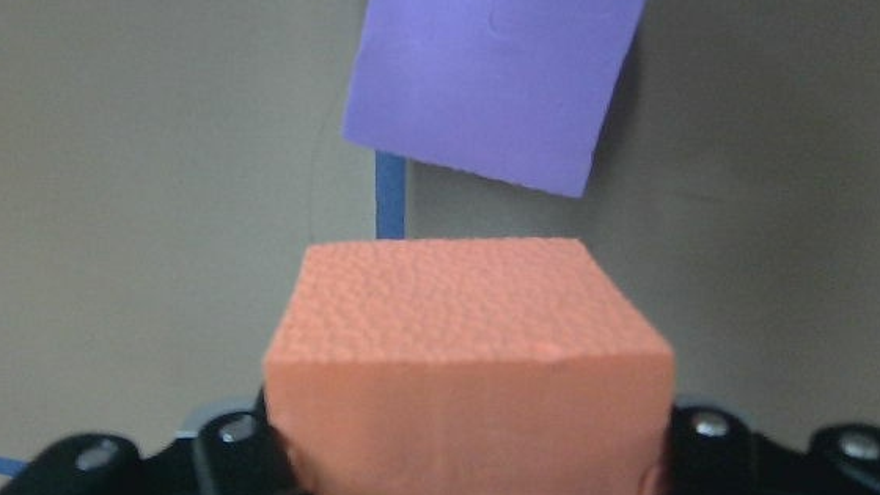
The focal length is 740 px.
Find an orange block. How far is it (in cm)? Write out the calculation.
Position in the image: (469, 392)
Opposite edges: (266, 396), (671, 396)
Size in pixels = 671 - 266 = 405 px
True size ≈ 5.8 cm
Distance from the camera = focal length × true size / size in pixels = 740 × 5.8 / 405 = 10.6 cm
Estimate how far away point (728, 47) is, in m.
0.21
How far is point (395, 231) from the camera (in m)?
0.25
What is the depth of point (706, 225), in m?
0.23
